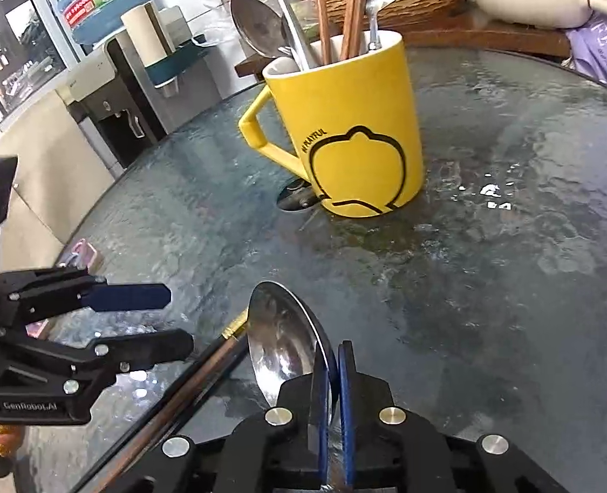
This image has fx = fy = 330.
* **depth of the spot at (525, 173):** 0.194m
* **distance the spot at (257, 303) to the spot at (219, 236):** 0.130m
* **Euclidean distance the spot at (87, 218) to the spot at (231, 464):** 0.495m
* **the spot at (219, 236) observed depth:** 0.260m
